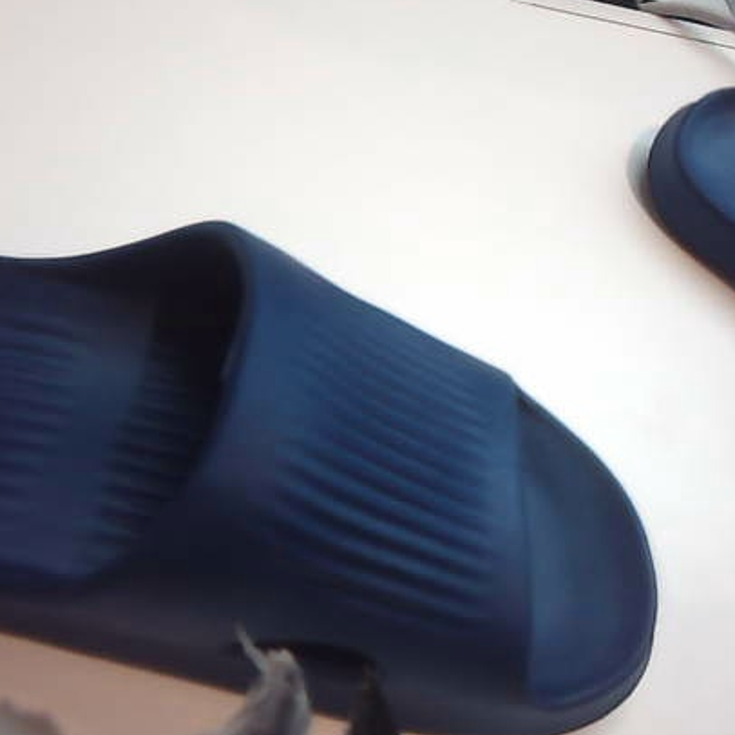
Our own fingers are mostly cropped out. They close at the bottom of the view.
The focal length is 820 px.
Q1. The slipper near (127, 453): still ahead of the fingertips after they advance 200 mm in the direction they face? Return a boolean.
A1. false

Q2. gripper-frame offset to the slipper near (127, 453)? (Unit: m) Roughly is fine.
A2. Move the gripper 0.06 m left, 0.04 m down and 0.11 m forward.

